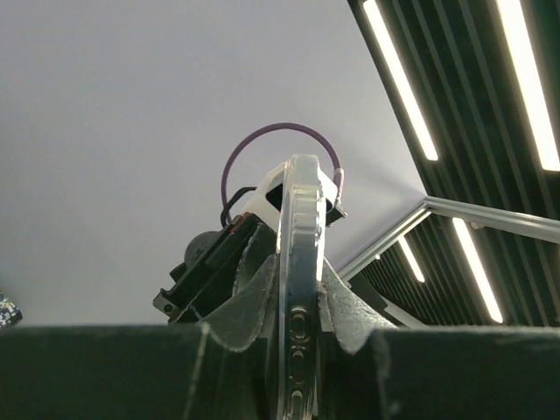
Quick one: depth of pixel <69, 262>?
0.743 m.

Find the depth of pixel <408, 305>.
4.683 m.

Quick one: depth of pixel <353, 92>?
0.864 m.

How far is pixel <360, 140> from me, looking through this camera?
0.895 m.

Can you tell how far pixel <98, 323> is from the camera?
0.779 m.

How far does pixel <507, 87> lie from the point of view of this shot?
1.985 m.

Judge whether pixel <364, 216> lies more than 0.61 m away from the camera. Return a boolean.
True

